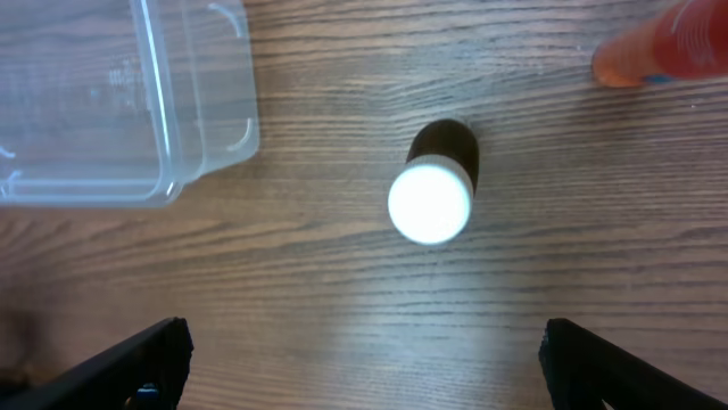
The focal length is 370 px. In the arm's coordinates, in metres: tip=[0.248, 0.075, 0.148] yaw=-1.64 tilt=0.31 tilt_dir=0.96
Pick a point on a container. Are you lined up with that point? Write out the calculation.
Container: at (130, 107)
Going straight down, the gripper lands at: (425, 194)
Offset right in the image ~ -0.237 m
Offset up in the image ~ 0.053 m
Image right, in the arm's axes = (cos(yaw), sin(yaw)) = (cos(-1.64), sin(-1.64)) = (-0.069, -0.998)
Image up, in the arm's axes = (-sin(yaw), cos(yaw)) = (0.998, -0.069)
Move = offset right * image right + offset up * image up = -0.237 * (-0.069, -0.998) + 0.053 * (0.998, -0.069) = (0.069, 0.233) m
New position = tip + move = (0.248, 0.075) + (0.069, 0.233) = (0.317, 0.308) m
Distance to move = sqrt(0.069**2 + 0.233**2) = 0.243 m
Lined up (within 0.02 m)? 0.243 >= 0.02, so no
